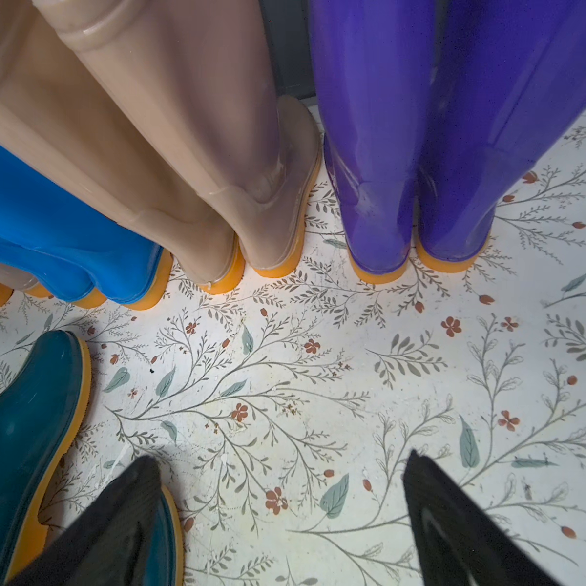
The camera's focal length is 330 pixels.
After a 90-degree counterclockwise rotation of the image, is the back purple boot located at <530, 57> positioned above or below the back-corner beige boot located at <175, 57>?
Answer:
Above
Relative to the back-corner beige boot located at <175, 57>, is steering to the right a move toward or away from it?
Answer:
Away from
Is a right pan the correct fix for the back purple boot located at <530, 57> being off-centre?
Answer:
Yes
